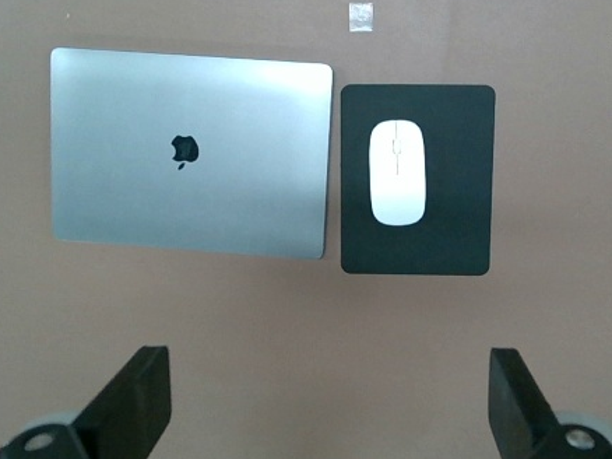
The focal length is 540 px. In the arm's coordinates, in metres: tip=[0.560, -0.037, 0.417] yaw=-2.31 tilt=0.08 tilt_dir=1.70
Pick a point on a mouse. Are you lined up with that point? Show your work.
Mouse: at (396, 139)
Spot straight below the gripper: (375, 155)
Offset right in the picture ≈ 0.021 m
Offset up in the picture ≈ 0.017 m
Picture right, in the arm's axes = (cos(yaw), sin(yaw)) = (cos(-2.31), sin(-2.31)) = (-0.674, -0.739)
Picture up, in the arm's axes = (-sin(yaw), cos(yaw)) = (0.739, -0.674)
Move = offset right · picture right + offset up · picture up = 0.021 · (-0.674, -0.739) + 0.017 · (0.739, -0.674) = (-0.002, -0.027) m
New position = tip + move = (0.560, -0.037) + (-0.002, -0.027) = (0.558, -0.064) m
Distance to move = √((-0.002)² + (-0.027)²) = 0.027 m
Lined up (within 0.02 m)? 0.027 ≥ 0.02, so no
